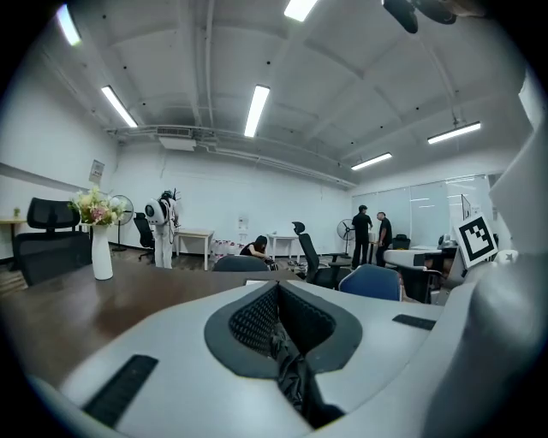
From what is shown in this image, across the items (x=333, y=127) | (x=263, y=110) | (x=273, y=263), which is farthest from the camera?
(x=333, y=127)

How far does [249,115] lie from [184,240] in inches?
122.45

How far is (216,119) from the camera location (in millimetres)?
2515

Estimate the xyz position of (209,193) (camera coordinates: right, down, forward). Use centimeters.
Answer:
(-165.8, -61.9, 304.0)

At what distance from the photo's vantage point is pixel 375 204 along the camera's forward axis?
361.3cm

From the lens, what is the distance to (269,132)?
319.8cm

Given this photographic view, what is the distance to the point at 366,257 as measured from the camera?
3081mm

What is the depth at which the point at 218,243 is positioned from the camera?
9.243 feet

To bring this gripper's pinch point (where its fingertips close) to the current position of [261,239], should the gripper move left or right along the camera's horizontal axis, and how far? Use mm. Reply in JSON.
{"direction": "left", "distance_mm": 228}

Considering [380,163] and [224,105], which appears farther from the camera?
[380,163]

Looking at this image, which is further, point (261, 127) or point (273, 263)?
point (261, 127)

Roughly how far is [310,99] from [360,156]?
261.1cm

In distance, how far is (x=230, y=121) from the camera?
2.639 metres

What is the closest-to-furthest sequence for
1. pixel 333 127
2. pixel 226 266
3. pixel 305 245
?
pixel 226 266, pixel 305 245, pixel 333 127

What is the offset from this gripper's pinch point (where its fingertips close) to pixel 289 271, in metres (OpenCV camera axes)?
(0.085, 0.284, 0.670)

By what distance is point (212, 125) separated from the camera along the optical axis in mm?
2550

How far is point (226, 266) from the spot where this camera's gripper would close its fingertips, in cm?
88.5

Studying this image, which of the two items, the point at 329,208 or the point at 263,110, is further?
the point at 329,208

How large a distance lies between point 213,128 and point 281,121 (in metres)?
1.649

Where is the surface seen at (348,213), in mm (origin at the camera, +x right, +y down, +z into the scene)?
(2831, -185, 4588)

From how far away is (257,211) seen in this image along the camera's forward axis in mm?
3416

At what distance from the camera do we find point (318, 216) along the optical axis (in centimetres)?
409.1

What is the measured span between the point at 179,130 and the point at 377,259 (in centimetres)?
545.5

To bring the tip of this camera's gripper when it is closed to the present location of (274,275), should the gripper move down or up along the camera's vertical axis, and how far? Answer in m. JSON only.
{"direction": "down", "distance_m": 0.270}

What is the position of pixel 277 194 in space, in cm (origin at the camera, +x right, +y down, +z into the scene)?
(7.8, -67.3, 364.0)

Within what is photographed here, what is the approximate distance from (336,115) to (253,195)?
2.775 m

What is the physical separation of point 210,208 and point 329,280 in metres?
2.968
